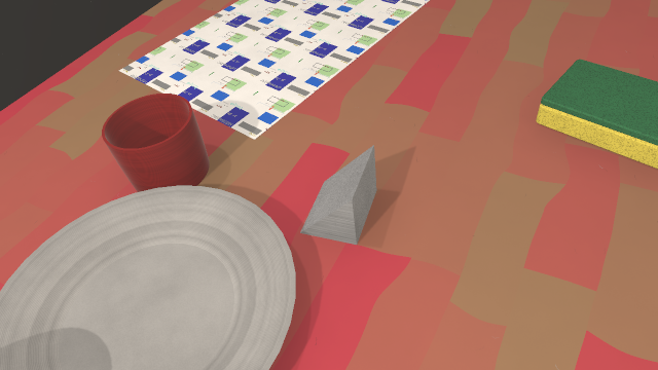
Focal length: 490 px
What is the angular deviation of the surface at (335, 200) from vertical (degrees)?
42°
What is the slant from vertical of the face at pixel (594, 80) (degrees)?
90°
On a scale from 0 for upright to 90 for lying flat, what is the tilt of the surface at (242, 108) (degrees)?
90°
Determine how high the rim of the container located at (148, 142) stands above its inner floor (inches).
2.0 inches
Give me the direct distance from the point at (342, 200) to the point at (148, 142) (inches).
7.6 inches
